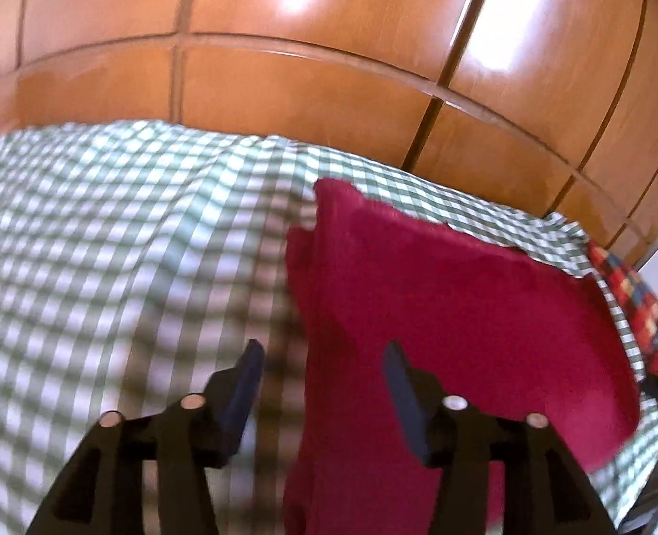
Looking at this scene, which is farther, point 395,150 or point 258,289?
point 395,150

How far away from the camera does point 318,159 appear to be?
0.34m

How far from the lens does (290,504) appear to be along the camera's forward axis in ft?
0.35

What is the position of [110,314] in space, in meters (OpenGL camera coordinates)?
(-0.145, -0.030, -0.153)

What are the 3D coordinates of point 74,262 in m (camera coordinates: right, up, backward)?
(-0.201, 0.006, -0.166)

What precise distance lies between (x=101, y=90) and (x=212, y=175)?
0.32 meters

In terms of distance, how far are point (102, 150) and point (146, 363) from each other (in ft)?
0.95

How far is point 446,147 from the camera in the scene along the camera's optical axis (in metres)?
0.43

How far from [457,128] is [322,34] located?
258 mm

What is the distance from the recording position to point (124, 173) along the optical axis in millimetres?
246

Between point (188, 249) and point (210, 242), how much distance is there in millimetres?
20

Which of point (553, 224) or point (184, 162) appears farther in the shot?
point (553, 224)

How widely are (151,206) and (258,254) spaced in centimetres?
11.7

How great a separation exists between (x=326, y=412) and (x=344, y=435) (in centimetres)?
1.5

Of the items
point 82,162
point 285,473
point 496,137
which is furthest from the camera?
point 496,137

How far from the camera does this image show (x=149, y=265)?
0.17 meters

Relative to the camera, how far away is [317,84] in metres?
0.36

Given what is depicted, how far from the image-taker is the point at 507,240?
14.56 inches

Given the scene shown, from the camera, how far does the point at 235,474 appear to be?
0.12m

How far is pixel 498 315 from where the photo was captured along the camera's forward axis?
0.687 feet

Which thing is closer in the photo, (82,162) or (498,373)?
(498,373)

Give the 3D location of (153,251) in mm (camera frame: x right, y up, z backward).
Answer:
(-127, 13, -184)

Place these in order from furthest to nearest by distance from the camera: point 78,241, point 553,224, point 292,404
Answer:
point 553,224 → point 78,241 → point 292,404
